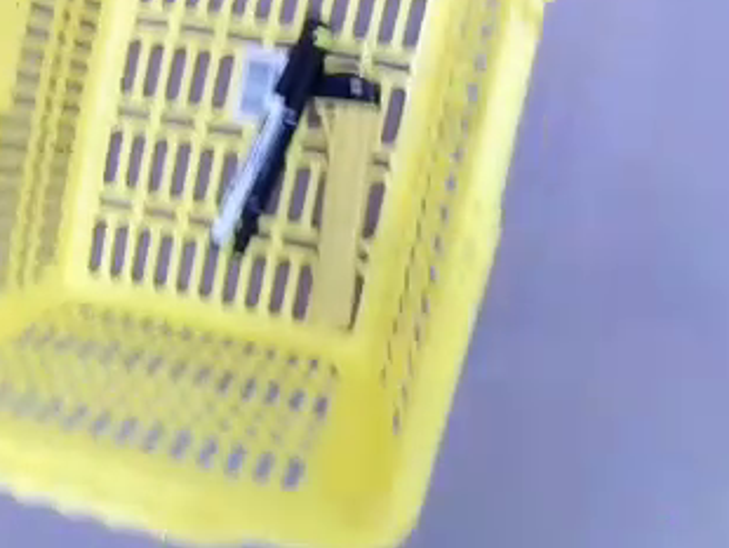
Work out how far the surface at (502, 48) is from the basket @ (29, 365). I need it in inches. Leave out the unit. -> 10.2
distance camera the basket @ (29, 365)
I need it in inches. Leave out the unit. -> 15.1
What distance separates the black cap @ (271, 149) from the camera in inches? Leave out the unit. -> 17.8
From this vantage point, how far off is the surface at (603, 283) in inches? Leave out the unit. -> 18.4
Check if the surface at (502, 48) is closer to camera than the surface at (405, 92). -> Yep
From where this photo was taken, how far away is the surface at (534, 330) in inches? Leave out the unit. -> 18.6
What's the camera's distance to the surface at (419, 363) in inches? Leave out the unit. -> 11.5
